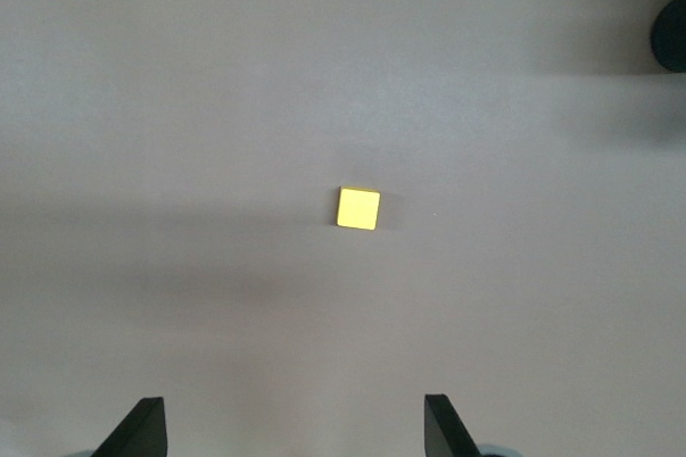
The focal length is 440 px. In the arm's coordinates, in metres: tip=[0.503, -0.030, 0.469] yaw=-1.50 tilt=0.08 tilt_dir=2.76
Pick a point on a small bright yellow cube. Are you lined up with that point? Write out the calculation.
Small bright yellow cube: pixel (358, 202)
Where the gripper would land: (326, 222)
Offset right in the image ≈ 0.044 m
Offset up in the image ≈ 0.031 m
Image right, in the arm's axes = (cos(yaw), sin(yaw)) = (cos(-1.50), sin(-1.50)) = (0.071, -0.997)
Image up, in the arm's axes = (-sin(yaw), cos(yaw)) = (0.997, 0.071)
Move = offset right * image right + offset up * image up = 0.044 * (0.071, -0.997) + 0.031 * (0.997, 0.071) = (0.034, -0.042) m
Target = tip + move = (0.503, -0.030) + (0.034, -0.042) = (0.537, -0.072) m
Distance to move = sqrt(0.034^2 + (-0.042)^2) = 0.054 m
Lined up (within 0.02 m)? 0.054 >= 0.02, so no
